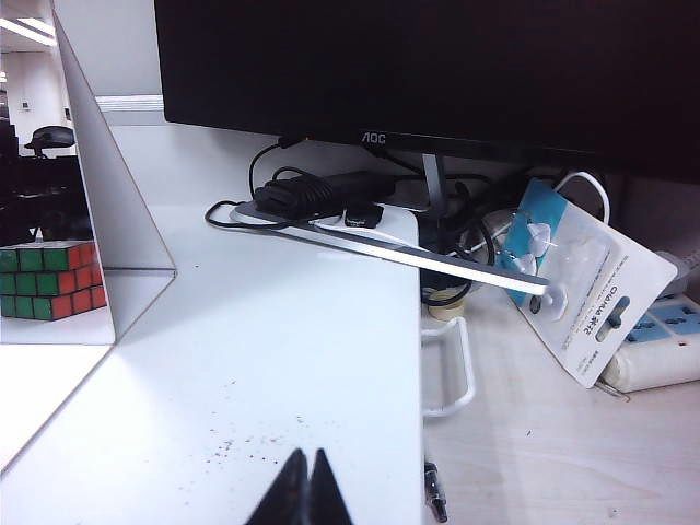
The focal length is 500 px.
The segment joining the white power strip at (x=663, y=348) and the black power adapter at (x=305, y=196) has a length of 323 mm.
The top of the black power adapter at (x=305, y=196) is 37 mm above the table.
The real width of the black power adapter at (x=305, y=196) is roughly 41 mm.
